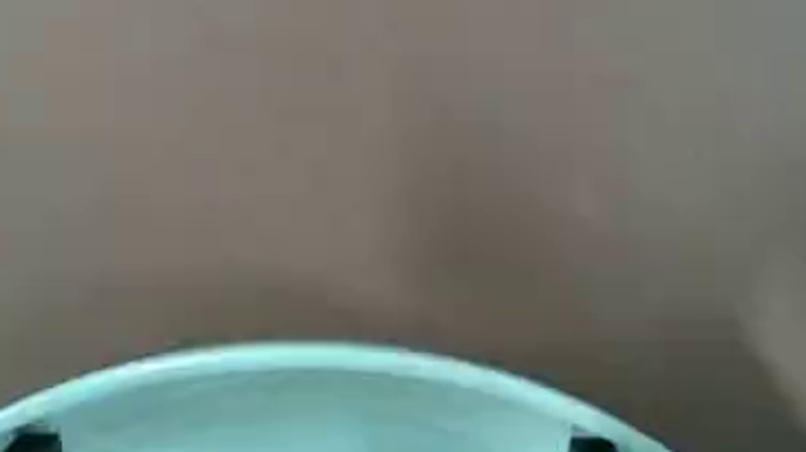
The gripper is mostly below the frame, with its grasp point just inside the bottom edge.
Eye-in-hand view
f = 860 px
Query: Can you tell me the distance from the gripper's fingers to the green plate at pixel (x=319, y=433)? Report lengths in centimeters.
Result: 0.7 cm in a straight line.
